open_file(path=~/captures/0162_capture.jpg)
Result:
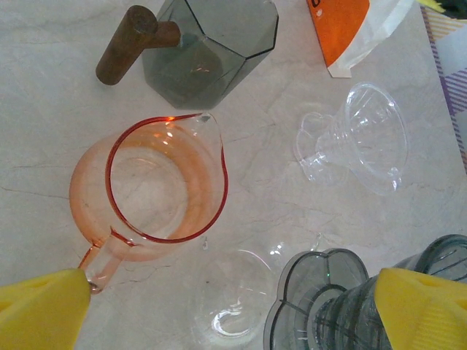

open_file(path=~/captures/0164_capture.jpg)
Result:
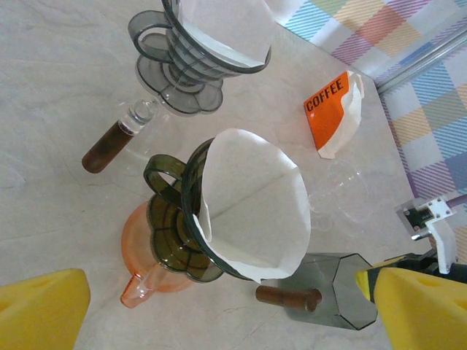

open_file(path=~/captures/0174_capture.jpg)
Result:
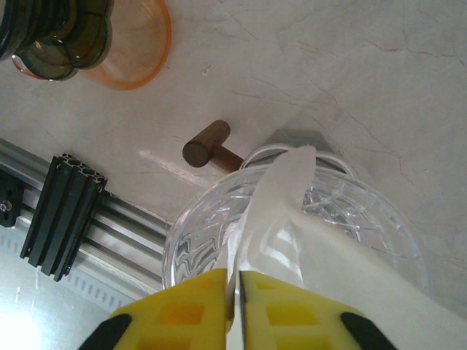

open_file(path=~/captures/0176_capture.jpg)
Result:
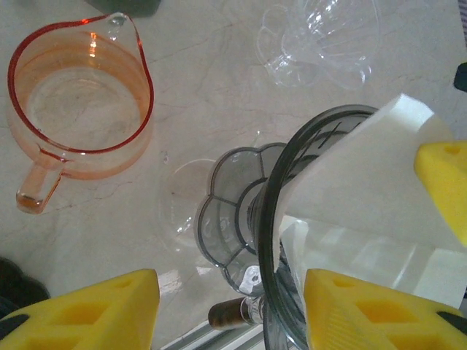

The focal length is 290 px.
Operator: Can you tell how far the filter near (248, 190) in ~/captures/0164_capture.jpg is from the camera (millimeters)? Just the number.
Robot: 241
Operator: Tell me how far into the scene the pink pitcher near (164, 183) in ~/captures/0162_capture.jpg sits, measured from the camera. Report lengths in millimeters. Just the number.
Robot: 253
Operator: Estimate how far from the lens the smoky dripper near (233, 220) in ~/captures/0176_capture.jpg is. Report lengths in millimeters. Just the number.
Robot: 170
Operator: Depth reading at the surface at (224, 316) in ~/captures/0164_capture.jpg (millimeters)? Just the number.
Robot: 335
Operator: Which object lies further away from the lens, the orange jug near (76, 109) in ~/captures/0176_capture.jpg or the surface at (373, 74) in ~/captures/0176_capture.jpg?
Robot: surface at (373, 74) in ~/captures/0176_capture.jpg
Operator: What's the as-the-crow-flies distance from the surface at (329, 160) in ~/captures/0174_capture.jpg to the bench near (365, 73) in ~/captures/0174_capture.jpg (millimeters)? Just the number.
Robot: 79
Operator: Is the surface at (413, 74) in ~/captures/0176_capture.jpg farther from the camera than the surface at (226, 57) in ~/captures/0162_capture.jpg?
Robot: yes
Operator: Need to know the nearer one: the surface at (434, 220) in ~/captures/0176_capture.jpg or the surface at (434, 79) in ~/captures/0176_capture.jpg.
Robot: surface at (434, 220) in ~/captures/0176_capture.jpg
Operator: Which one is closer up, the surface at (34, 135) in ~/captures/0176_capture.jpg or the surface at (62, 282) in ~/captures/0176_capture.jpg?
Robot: surface at (34, 135) in ~/captures/0176_capture.jpg
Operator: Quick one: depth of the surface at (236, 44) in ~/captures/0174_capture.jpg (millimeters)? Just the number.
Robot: 258
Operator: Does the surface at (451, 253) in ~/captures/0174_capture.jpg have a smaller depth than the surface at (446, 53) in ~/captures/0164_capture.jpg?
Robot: yes
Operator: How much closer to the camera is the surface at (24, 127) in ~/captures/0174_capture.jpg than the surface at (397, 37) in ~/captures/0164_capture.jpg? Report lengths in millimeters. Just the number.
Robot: 425
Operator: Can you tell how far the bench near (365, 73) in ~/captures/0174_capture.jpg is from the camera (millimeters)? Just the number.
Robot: 239
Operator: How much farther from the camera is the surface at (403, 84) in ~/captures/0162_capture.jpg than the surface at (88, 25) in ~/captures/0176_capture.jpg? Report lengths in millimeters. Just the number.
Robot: 345
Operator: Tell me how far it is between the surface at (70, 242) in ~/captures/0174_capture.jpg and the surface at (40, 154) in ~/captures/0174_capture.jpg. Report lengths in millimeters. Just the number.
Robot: 110
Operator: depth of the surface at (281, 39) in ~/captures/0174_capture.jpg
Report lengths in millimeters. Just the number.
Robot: 248
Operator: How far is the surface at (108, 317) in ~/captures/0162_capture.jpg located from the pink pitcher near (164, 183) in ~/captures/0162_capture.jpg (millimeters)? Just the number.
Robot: 112
